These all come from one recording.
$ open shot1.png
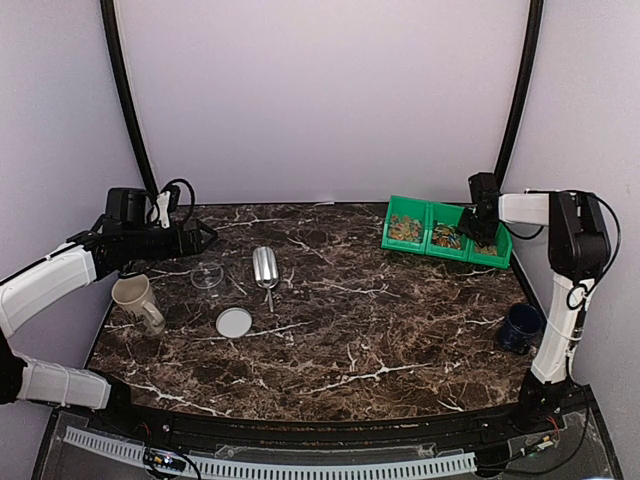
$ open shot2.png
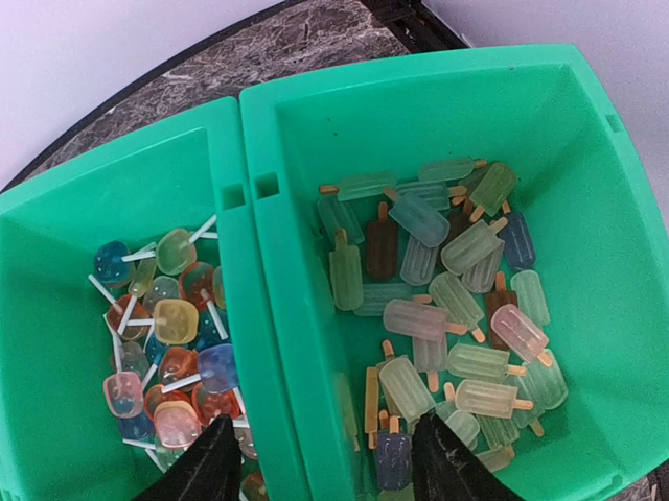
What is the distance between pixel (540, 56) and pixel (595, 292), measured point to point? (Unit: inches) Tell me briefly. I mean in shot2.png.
Around 3.5 inches, point to point.
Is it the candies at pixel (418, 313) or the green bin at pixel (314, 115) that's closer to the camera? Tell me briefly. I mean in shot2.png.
That's the green bin.
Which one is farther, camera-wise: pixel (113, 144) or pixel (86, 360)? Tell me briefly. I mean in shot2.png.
It would be pixel (86, 360).
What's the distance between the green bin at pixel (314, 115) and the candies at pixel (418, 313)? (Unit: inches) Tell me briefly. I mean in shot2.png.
Around 3.6 inches.
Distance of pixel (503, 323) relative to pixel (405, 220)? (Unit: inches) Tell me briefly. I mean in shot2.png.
Straight line: 2.5 inches.
